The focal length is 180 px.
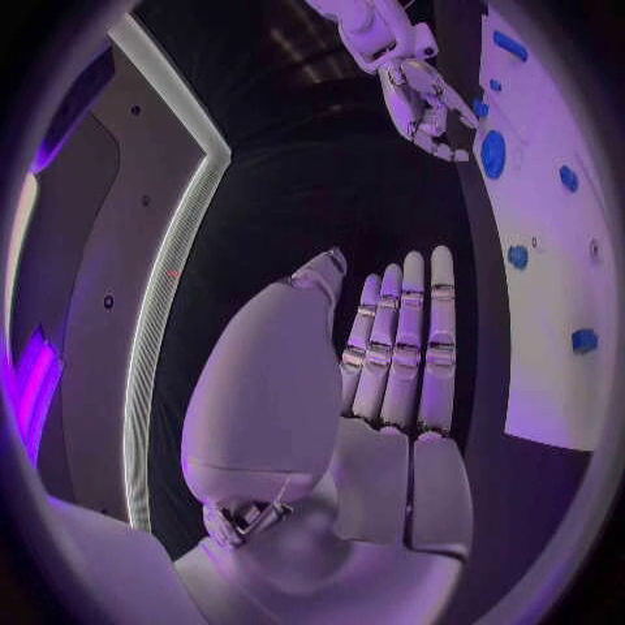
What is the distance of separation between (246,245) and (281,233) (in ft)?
0.678

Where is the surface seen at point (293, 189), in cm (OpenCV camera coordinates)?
(-11.0, -50.7, 82.7)

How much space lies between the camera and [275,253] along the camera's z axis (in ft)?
2.462

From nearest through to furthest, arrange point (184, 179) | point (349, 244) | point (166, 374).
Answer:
point (349, 244) < point (166, 374) < point (184, 179)

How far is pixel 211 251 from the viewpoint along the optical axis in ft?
3.114

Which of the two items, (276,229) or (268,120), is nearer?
(276,229)

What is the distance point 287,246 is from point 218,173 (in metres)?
1.168

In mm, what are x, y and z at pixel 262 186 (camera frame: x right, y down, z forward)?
(-318, -606, 941)

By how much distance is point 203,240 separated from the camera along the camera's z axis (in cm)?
103.5

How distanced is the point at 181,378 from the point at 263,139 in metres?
1.485

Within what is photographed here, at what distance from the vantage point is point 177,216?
3.379 feet

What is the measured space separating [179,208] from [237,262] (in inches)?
32.17

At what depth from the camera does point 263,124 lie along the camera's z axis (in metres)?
1.058

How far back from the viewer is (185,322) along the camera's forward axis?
870mm

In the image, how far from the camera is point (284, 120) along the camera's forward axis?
995 mm

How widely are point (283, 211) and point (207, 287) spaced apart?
20.71 inches

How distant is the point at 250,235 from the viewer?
848mm

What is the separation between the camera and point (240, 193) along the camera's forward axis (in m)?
1.025

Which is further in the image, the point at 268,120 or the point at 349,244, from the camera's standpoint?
the point at 268,120

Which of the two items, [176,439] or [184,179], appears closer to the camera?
[176,439]

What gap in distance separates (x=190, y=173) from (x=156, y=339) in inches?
43.38

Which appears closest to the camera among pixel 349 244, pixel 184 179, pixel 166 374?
pixel 349 244

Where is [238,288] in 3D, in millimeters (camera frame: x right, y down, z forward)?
(-354, -87, 775)
